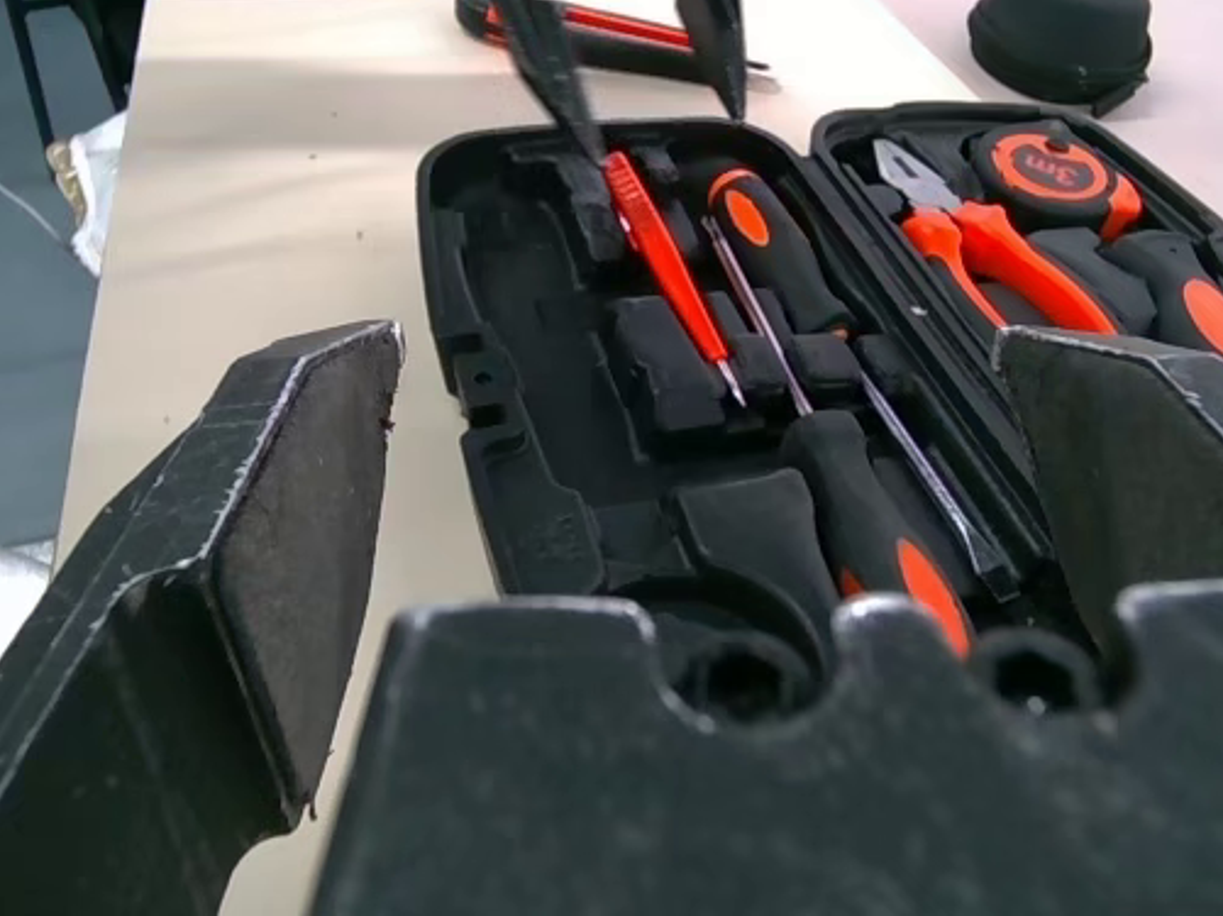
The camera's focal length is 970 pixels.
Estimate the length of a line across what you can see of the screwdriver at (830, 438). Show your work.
Real size ~ 2.2 cm
Endpoints: (788, 463), (858, 423)
Apparent size = sqrt((858 - 788)**2 + (463 - 423)**2) = 81 px
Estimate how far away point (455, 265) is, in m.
0.273
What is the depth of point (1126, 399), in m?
0.078
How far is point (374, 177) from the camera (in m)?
0.358
